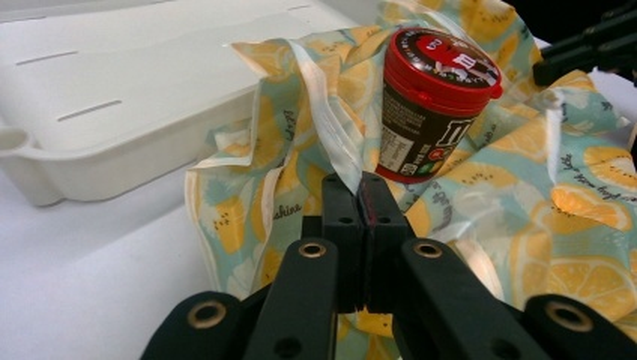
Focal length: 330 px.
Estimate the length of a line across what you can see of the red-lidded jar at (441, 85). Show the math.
True size ≈ 8.1 cm
Edge pixels: (435, 172), (446, 35)
Size in the image = √((446 − 435)² + (172 − 35)²) = 137 px
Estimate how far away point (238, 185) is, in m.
0.164
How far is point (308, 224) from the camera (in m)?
0.091
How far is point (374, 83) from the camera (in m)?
0.160
